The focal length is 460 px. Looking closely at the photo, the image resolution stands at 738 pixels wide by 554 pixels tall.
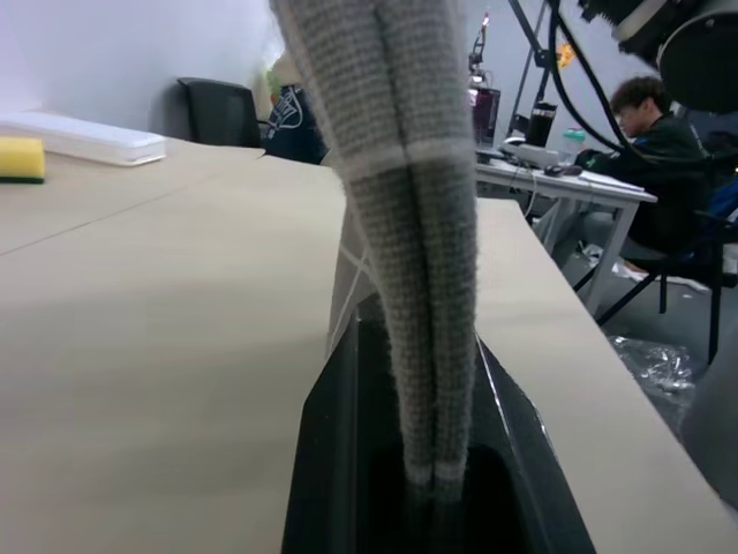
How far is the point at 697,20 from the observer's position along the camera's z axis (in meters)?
0.27

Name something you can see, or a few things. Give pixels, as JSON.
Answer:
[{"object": "person", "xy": [645, 104]}, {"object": "grey fabric", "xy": [392, 172]}]

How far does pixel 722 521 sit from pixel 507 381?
20.1cm

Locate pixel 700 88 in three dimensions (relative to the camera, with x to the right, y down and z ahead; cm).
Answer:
(21.7, -12.5, 29.0)

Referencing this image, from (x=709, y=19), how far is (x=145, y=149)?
589 mm

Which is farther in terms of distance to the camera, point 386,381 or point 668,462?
point 668,462

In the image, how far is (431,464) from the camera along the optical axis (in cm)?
5.9

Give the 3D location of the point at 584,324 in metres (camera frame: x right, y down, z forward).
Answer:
(0.171, 0.035, 0.355)

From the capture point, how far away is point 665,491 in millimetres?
205

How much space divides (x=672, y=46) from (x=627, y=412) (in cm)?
23.0

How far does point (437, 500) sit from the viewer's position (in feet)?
0.19

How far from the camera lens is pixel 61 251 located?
1.030 ft

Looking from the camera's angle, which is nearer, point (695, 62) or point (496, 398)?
point (496, 398)

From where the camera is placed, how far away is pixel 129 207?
420 millimetres

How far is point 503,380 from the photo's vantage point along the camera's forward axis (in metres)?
0.07

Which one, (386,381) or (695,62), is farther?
(695,62)

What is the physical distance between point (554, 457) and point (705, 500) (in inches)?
8.09

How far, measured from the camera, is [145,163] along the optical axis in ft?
1.99
